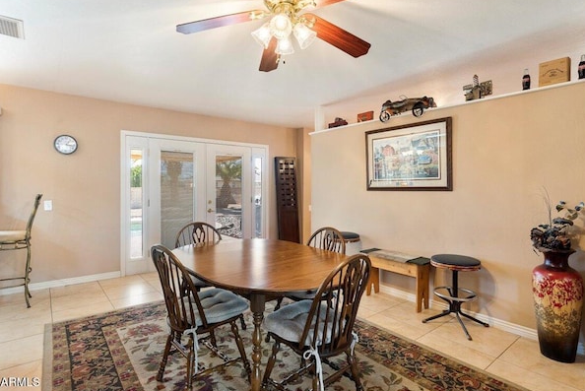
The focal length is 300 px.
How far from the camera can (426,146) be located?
336 centimetres

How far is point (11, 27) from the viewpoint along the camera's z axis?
2.22 meters

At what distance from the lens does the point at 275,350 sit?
5.87ft

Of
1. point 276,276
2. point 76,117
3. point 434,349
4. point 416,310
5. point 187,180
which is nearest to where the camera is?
point 276,276

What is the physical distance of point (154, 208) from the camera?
4575mm

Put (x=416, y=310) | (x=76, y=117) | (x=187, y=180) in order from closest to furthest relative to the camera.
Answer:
(x=416, y=310) < (x=76, y=117) < (x=187, y=180)

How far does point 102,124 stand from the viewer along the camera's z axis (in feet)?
13.6

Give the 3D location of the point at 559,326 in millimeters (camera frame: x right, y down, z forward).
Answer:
(1955, 958, 2291)

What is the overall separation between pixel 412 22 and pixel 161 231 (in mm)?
4226

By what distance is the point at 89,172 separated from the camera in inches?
160

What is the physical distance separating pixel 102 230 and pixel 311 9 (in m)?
3.93

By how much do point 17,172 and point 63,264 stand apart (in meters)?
1.27

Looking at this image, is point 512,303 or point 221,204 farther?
point 221,204

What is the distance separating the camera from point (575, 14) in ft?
7.31

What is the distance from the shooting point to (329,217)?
4.47 m

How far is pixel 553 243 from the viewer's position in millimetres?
2303

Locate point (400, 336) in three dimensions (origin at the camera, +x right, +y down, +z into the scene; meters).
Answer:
(0.93, 1.22, 2.67)

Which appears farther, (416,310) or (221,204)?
(221,204)

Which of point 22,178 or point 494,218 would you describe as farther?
point 22,178

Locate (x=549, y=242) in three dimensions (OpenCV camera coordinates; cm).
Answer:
(192, 35, 233)

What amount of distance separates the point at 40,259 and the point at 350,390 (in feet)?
13.1

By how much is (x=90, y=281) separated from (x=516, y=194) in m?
5.07

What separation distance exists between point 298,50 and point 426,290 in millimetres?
2752
